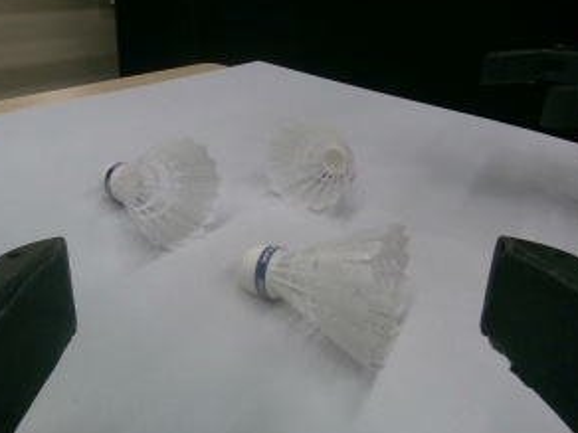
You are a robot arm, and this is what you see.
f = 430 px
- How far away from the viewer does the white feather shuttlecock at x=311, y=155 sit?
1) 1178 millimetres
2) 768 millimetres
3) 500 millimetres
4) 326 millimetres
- 4
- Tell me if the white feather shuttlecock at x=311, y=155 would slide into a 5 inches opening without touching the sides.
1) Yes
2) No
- 1
